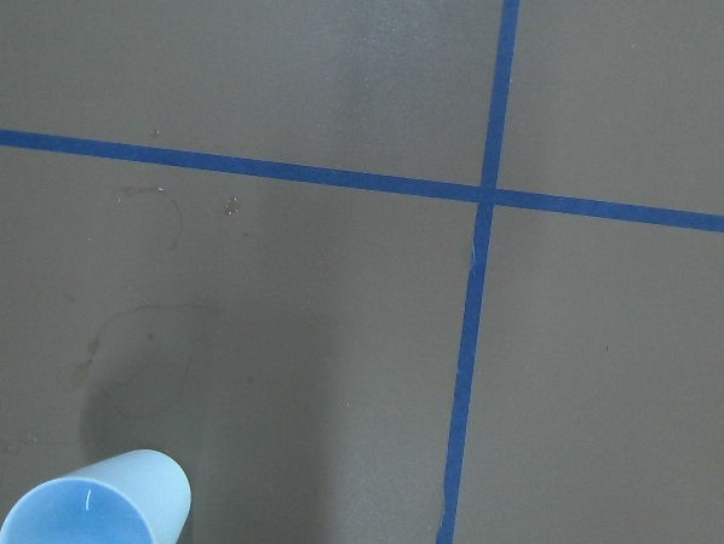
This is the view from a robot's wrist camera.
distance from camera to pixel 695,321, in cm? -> 33.8
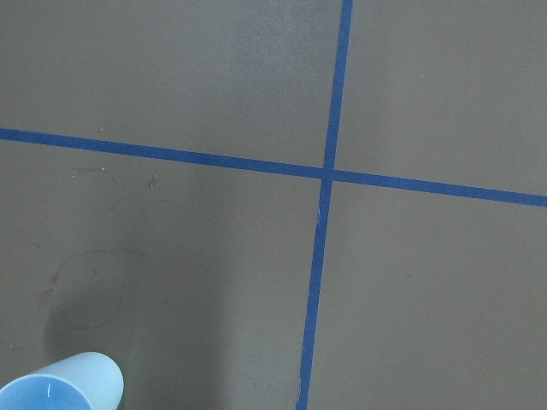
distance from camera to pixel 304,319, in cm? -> 35.0
